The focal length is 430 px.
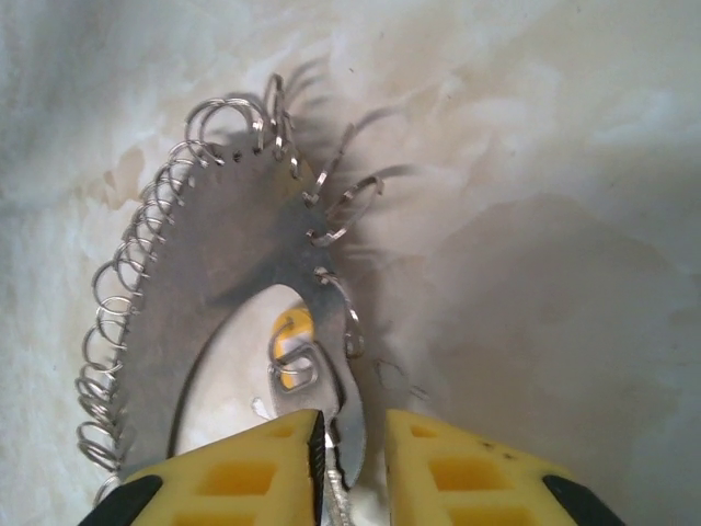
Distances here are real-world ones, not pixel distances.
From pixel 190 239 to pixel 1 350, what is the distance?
0.263 metres

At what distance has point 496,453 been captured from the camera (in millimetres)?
70

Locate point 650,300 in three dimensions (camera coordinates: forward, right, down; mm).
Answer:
(75, 53, 6)

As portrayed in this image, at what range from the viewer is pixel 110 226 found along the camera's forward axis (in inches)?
8.09

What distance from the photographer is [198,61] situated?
162 millimetres

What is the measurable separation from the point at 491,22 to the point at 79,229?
0.735 feet

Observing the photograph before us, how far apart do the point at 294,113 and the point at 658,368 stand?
0.111m

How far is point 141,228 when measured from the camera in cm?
18.1

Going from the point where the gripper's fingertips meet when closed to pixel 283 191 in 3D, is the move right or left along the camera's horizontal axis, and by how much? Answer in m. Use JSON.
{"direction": "left", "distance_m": 0.020}

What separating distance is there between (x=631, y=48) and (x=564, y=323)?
0.052 meters

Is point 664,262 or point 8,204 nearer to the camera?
point 664,262

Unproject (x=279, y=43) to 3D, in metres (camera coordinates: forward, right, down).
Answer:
(0.135, -0.022, -0.071)

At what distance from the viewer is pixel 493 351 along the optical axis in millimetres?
92

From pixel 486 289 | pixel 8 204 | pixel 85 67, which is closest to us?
pixel 486 289

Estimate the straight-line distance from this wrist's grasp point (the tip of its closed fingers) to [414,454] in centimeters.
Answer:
2.6

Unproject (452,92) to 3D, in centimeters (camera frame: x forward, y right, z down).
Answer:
(9.9, 2.3, -4.0)

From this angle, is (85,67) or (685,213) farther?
(85,67)

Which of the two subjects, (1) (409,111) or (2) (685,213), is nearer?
(2) (685,213)

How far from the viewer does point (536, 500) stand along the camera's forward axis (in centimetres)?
5.8

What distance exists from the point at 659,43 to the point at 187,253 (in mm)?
143

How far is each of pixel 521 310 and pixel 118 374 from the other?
0.174 m

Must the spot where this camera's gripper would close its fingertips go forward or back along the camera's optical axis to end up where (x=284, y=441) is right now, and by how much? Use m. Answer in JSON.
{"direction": "back", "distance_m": 0.018}

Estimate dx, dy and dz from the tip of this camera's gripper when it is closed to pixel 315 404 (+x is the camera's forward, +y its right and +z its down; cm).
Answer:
(2.4, -1.0, 0.2)

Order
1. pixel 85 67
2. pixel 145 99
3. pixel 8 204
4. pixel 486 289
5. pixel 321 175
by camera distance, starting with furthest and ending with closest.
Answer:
pixel 8 204, pixel 85 67, pixel 145 99, pixel 321 175, pixel 486 289

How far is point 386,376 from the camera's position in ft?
0.356

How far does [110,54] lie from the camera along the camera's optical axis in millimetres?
210

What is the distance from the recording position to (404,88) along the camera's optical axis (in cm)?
10.7
